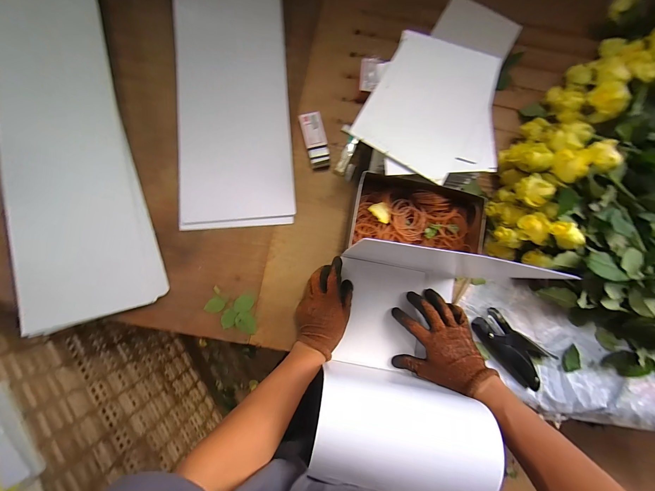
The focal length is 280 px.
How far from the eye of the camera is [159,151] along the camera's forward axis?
53.3 centimetres

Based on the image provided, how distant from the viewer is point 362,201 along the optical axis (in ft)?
1.566

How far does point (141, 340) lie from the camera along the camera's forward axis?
1.075 metres

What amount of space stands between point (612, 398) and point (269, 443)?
0.626m

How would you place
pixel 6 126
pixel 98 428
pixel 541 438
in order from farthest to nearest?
1. pixel 98 428
2. pixel 6 126
3. pixel 541 438

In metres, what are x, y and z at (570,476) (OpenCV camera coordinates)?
(0.260, 0.247, 0.295)

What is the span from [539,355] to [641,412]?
0.213 metres

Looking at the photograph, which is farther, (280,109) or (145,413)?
(145,413)

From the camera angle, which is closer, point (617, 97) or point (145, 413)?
point (617, 97)

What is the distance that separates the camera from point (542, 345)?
20.78 inches

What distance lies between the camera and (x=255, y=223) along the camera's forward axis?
51.8cm

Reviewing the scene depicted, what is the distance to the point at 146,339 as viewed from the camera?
43.23 inches

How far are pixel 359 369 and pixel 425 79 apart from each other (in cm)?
48.0

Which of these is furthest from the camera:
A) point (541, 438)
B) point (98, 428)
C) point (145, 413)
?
point (145, 413)

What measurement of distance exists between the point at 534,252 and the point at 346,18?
23.26 inches

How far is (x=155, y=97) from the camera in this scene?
1.781ft

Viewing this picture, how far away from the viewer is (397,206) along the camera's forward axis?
476 millimetres

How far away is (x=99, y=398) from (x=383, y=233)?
0.846m

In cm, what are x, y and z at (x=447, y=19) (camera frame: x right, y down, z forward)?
(25.6, -47.9, 58.6)

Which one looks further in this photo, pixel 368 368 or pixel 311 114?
pixel 311 114

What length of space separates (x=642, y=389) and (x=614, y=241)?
30.1cm

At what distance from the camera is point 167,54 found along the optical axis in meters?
0.566

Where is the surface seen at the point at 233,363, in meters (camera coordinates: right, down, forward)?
(-0.423, 0.530, 1.241)
